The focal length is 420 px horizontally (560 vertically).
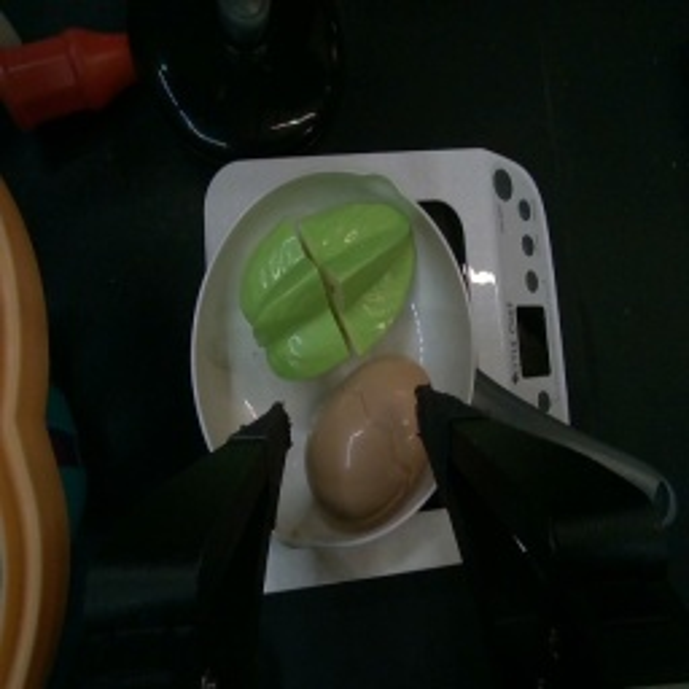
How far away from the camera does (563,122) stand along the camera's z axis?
28.1cm

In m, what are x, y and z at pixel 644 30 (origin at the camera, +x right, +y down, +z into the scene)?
(0.210, -0.167, 0.294)

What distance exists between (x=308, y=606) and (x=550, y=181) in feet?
0.82

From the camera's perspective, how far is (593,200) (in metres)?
0.28

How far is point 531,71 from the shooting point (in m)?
0.28

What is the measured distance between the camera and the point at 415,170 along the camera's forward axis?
224mm

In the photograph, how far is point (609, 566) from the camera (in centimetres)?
7.2

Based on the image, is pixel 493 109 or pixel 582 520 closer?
pixel 582 520

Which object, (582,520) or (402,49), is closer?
(582,520)

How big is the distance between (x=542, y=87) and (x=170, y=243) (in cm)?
25.2

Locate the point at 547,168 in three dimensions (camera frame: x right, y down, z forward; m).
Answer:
(0.133, -0.089, 0.277)

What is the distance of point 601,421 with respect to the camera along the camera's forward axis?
268 mm

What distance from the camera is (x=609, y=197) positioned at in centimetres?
28.0

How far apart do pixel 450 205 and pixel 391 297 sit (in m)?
0.07

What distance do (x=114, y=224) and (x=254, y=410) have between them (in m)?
0.12

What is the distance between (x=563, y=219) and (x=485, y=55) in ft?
0.32

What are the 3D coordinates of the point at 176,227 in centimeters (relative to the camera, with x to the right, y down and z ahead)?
(-9.8, -5.2, 24.3)

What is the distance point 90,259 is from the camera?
0.778ft

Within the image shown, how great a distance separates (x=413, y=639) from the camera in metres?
0.24

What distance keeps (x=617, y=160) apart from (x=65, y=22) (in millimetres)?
358

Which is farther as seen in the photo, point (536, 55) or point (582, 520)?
point (536, 55)
